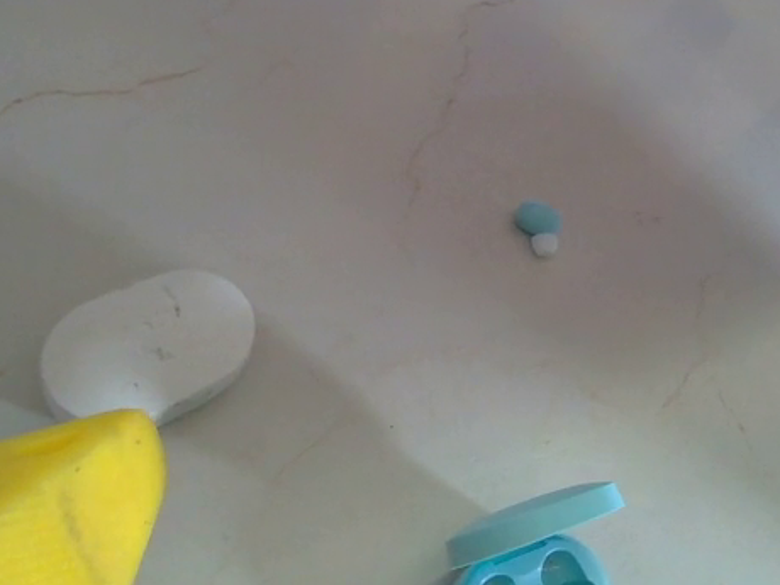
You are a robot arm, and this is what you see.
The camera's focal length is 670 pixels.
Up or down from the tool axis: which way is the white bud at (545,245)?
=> down
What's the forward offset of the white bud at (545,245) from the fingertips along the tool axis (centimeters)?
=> 20.2
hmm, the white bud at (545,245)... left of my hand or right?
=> right
